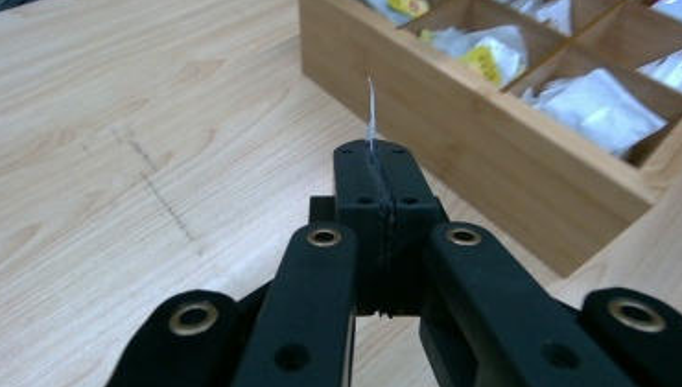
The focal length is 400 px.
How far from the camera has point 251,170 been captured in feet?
0.839

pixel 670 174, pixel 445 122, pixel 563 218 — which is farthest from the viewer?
pixel 445 122

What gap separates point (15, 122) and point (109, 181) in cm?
9.4

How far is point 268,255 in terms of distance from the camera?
0.222 meters

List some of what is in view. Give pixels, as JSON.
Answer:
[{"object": "sachet", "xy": [373, 117]}]

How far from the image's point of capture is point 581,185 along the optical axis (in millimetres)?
178

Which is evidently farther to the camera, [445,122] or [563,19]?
[563,19]

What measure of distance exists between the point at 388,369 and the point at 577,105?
0.522 ft

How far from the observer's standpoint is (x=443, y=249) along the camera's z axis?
0.245 ft

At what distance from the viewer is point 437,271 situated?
7.5 cm

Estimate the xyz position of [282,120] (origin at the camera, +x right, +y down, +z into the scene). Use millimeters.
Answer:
(-41, -51, 281)

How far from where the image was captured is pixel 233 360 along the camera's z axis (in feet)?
0.193

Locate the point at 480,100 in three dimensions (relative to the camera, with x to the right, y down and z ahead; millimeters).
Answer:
(68, -46, 195)

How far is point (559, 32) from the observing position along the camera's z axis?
226 millimetres

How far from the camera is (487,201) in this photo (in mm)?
231

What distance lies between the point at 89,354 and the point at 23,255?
75mm

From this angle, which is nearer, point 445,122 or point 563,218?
point 563,218

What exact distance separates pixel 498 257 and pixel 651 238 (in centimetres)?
22.7
